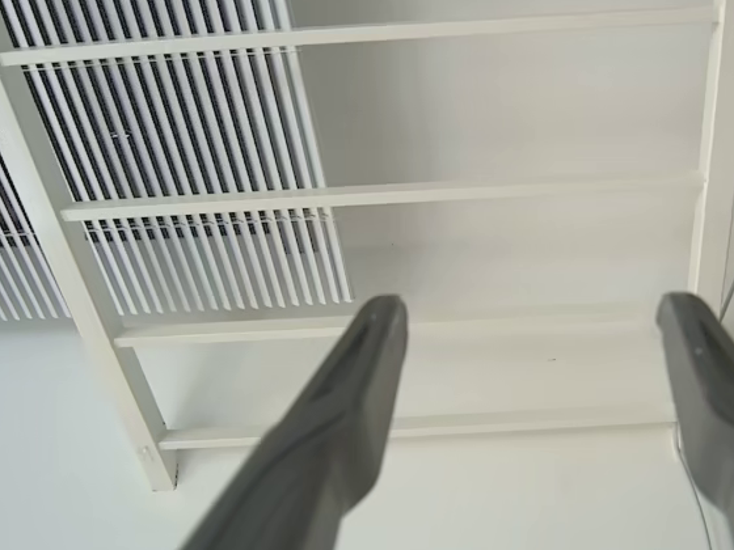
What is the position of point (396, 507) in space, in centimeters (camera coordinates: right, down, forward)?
(4.6, 35.1, 98.2)

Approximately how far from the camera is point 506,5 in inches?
34.51

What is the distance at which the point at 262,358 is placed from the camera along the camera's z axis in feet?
3.567

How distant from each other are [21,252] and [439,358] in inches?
27.17

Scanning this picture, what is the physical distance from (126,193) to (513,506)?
0.696 meters

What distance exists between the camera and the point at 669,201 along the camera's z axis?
3.094ft

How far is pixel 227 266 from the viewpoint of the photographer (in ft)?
3.202

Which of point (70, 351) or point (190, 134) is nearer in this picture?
point (190, 134)

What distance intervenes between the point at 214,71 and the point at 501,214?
466 millimetres

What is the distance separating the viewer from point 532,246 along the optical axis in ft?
3.359

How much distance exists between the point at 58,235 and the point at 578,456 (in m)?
0.777

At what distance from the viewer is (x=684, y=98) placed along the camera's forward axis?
87.8cm

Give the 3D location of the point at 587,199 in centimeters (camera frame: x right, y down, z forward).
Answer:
(34.7, -11.9, 97.1)

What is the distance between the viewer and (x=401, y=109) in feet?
3.234

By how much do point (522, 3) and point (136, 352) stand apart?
807 mm

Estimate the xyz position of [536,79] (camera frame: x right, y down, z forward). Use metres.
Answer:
(0.248, -0.291, 0.917)

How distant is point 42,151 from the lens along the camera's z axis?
868 mm

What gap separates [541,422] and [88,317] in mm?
650

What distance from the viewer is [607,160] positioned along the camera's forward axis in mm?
951
